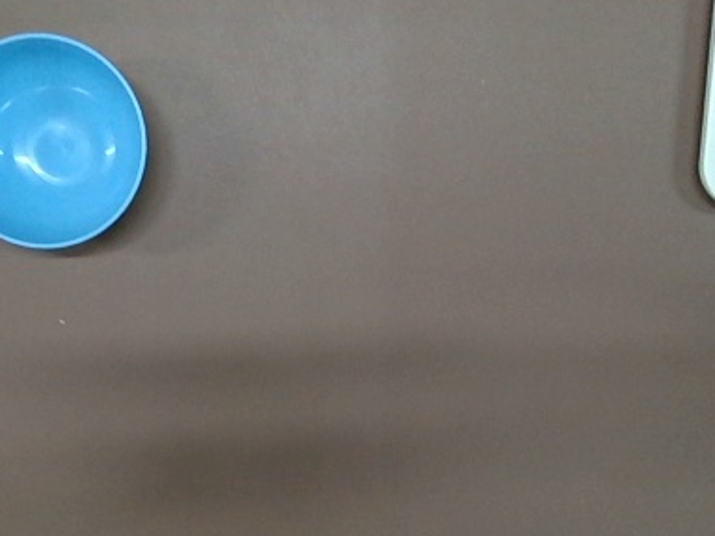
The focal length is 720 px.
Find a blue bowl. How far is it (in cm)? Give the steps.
Position in the image: (40, 140)
Endpoints: (41, 34), (41, 250)
Apparent size = 250 - 34 = 216 px
Actual size ≈ 13.6 cm
Distance = focal length × actual size / apparent size = 720 × 13.6 / 216 = 45.3 cm
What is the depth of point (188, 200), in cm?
51.5
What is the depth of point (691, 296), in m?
0.526
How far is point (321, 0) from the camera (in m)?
0.493
